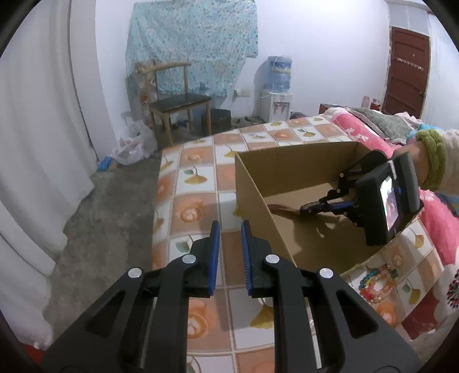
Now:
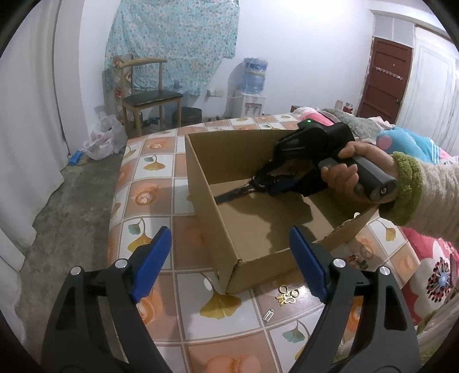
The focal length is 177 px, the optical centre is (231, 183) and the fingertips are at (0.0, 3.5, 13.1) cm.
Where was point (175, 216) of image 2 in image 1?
[224, 233]
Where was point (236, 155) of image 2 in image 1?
[281, 169]
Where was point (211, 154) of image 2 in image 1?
[261, 170]
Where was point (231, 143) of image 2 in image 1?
[279, 158]
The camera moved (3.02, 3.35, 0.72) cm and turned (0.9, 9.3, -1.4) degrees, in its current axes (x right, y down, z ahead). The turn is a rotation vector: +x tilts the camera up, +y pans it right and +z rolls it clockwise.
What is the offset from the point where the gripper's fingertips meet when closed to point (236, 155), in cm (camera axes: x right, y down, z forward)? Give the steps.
Match in image 1: (281, 169)
Lens distortion: small
Corrected for the turn = (281, 169) rotated by (-0.9, -9.3, 1.4) degrees = (251, 173)
Disparity in y = 173 − 155 = 18 px
Pixels from centre = 173 − 183 = -10 px
Depth = (focal length × move down − pixels from centre × move ahead) ÷ disparity = (177 × 3.35 − (-10) × 0.72) ÷ 18 = (592.95 − (-7.2)) ÷ 18 = 600.15 ÷ 18 = 33.3 cm
Right of the camera = (x − centre x) × depth ÷ focal length = (236 − 231) × 33.3 ÷ 177 = 0.9 cm
Down from the camera = (y − centre y) × depth ÷ focal length = (155 − 183) × 33.3 ÷ 177 = -5.3 cm
Offset = (right, down, depth) − fingertips = (0.9, -5.3, 33.3) − (0.0, 3.5, 13.1) = (0.9, -8.8, 20.2) cm
If I closed now, would that point be between the fingertips? no
